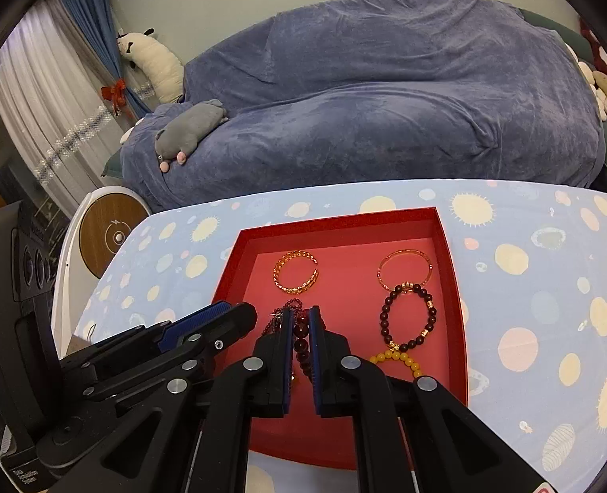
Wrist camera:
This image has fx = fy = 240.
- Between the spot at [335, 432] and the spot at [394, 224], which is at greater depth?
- the spot at [394, 224]
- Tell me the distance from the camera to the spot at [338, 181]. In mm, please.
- about 818 mm
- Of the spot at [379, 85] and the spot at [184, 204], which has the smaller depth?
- the spot at [379, 85]
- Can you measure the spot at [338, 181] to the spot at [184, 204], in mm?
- about 720 mm
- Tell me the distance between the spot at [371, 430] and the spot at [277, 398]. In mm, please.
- about 31 mm
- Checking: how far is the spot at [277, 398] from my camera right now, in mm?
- about 65 mm
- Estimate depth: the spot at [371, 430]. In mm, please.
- about 48 mm
